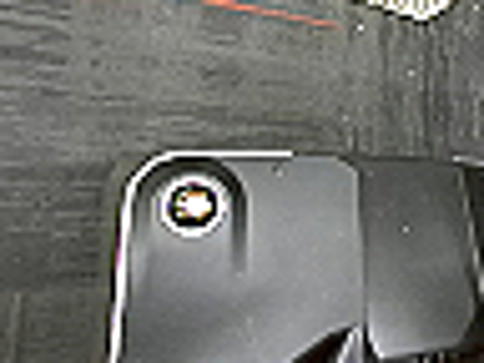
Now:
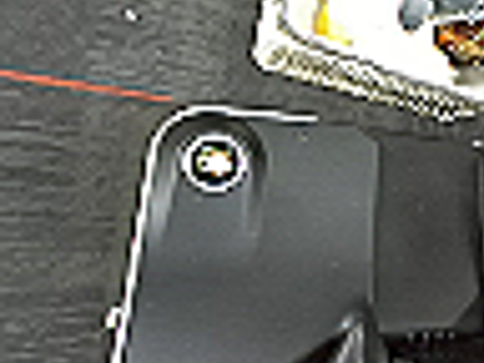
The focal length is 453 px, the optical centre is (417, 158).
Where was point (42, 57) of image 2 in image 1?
out of view
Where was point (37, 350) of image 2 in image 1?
[44, 223]
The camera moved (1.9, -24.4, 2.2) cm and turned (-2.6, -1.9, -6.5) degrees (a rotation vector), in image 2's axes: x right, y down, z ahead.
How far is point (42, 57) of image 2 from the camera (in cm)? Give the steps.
In image 1: out of view, so can't triangulate
Depth by eye: about 58.3 cm
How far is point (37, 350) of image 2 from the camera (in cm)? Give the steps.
In image 1: (44, 223)
Lens distortion: small
With the camera's turn undone = (44, 223) rotated by (2.6, 1.9, 6.5) degrees = (66, 160)
Parallax in y = 160 - 350 = -190 px
Pixels from centre = 160 - 158 = 2 px
Depth = (focal length * move down - pixels from centre * move ahead) / parallax = (453 * (-24.4) - 2 * 2.2) / (-190) = (-11053.2 - 4.4) / (-190) = -11057.6 / (-190) = 58.2 cm
